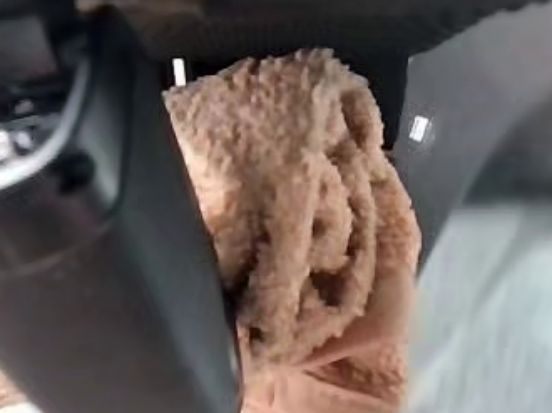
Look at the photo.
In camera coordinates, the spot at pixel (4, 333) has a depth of 6 centimetres.
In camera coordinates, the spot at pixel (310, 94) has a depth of 8 centimetres.
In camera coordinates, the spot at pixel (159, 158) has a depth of 7 centimetres.
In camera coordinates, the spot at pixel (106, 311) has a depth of 7 centimetres.
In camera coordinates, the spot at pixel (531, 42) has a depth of 14 centimetres.
